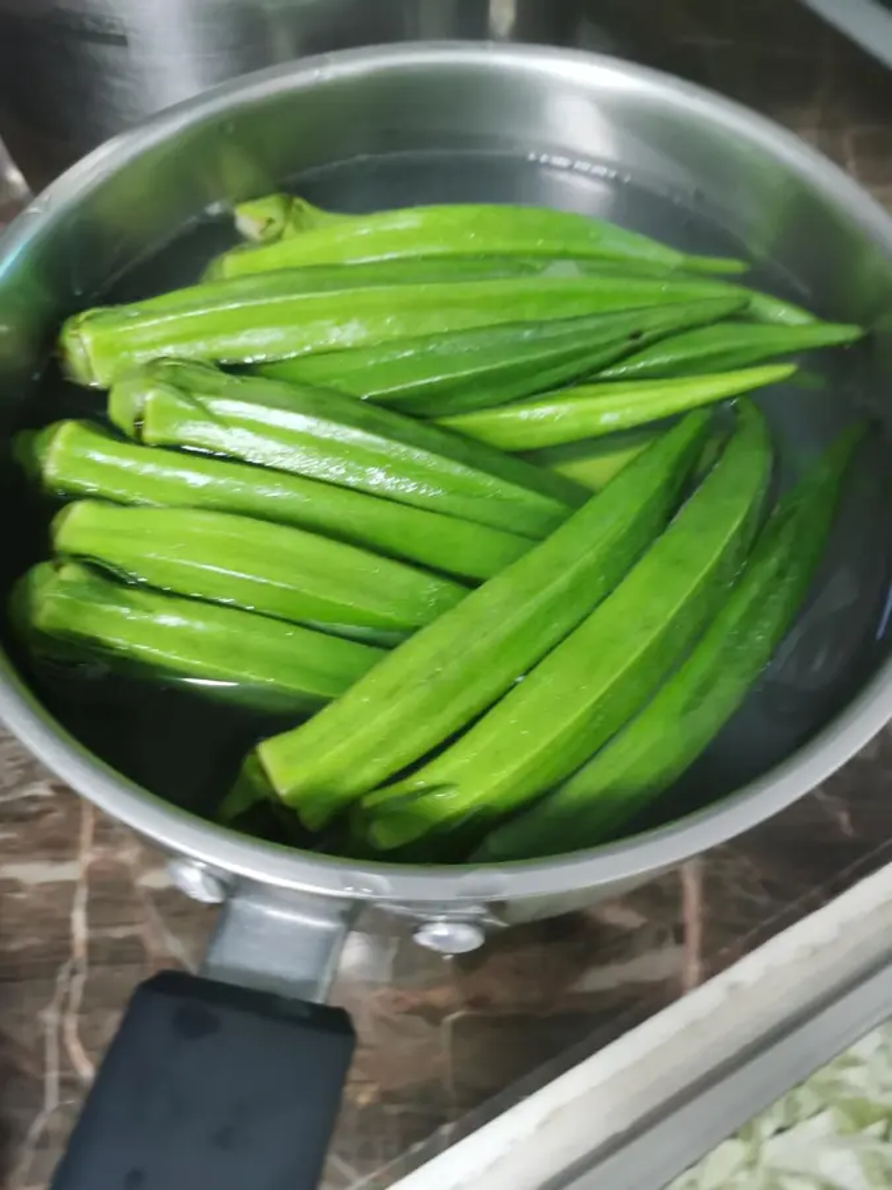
The metal rivet on handle at column 451, row 936 length, in cm?
1.1 cm.
Find the distance between the metal rivet on handle at column 451, row 936 and the camera.
(A) 18.1 cm (B) 27.1 cm
(B)
Calculate the distance from the metal rivet on handle at column 451, row 936 to the submerged okra at column 345, row 316.
(A) 4.2 cm (B) 7.4 cm (C) 13.1 cm (D) 2.4 cm
(C)
